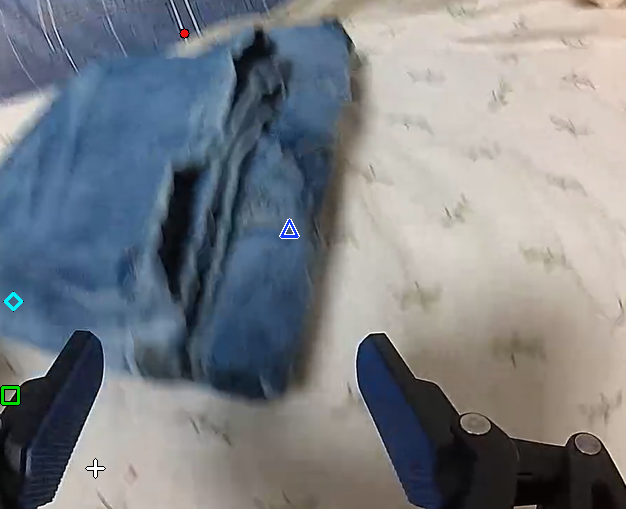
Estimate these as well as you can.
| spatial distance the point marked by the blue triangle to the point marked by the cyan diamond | 0.126 meters. |
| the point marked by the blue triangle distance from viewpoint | 0.168 meters. |
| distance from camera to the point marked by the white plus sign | 0.162 meters. |
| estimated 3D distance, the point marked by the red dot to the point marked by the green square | 0.340 meters. |
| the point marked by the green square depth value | 0.184 meters. |
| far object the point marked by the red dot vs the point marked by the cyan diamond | The point marked by the red dot. |
